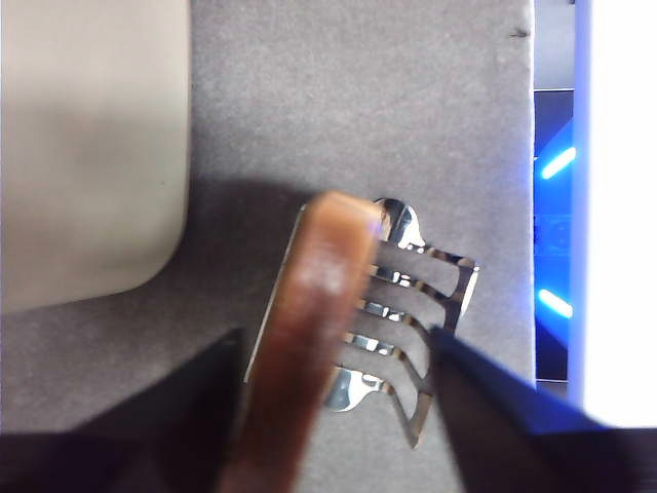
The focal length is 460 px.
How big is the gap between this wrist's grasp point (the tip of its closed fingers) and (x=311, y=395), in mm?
24

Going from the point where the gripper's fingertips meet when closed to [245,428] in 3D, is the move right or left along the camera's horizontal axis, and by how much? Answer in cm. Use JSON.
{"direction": "left", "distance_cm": 2.0}

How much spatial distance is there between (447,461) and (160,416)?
20.5 centimetres

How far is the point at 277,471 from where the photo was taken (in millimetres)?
99

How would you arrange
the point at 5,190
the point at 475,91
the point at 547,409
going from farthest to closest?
the point at 475,91, the point at 5,190, the point at 547,409

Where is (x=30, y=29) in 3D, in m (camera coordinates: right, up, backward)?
(-0.087, 0.062, -0.133)

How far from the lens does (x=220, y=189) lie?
0.260m

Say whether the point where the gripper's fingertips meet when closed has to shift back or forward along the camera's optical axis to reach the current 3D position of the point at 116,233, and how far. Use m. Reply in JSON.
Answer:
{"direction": "forward", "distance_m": 0.061}

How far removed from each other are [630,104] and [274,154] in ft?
0.602

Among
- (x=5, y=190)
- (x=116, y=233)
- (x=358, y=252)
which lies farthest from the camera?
(x=116, y=233)

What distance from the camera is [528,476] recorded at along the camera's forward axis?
0.078 metres

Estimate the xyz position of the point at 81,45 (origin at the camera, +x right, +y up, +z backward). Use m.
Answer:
(-0.084, 0.067, -0.155)

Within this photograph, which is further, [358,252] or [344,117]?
[344,117]

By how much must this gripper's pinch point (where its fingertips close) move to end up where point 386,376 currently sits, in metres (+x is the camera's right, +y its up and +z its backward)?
(0.026, -0.040, -0.129)

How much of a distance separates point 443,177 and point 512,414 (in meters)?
0.176

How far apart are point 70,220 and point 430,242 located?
0.166 meters

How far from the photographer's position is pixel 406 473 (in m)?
0.251

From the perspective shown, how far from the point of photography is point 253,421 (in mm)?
99

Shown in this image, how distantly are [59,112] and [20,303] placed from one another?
0.227 feet

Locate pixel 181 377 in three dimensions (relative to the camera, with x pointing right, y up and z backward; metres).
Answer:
(-0.033, -0.028, -0.100)

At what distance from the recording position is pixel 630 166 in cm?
23.4

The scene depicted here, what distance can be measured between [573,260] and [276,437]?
0.201 meters

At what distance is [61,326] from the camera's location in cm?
27.3

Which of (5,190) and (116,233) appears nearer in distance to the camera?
(5,190)

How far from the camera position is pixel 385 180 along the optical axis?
9.78 inches

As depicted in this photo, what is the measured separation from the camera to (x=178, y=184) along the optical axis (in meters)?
0.229

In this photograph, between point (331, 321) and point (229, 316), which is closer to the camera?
point (331, 321)
